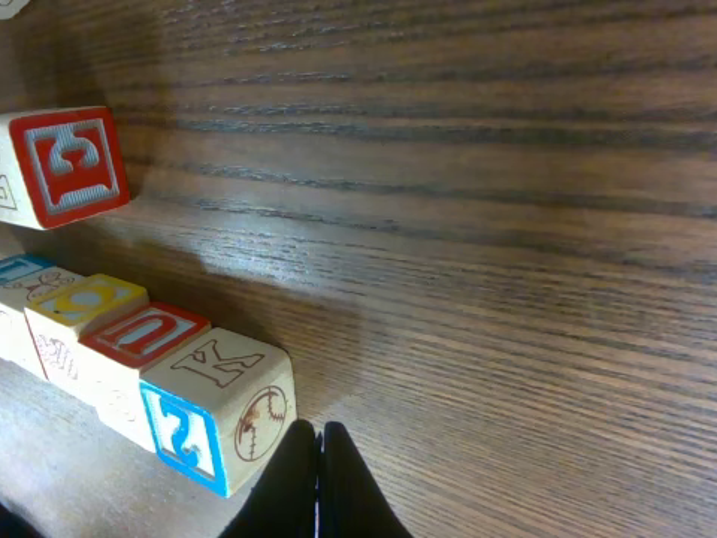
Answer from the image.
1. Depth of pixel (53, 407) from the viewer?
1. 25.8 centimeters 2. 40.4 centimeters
1
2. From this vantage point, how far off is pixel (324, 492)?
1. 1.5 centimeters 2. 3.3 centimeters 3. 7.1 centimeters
3
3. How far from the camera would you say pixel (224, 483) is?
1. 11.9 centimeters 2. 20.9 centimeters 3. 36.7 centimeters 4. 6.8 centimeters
1
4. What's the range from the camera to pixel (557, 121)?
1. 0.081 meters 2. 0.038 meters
1
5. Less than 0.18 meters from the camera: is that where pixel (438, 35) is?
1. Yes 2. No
1
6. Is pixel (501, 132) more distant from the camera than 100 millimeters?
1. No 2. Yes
1
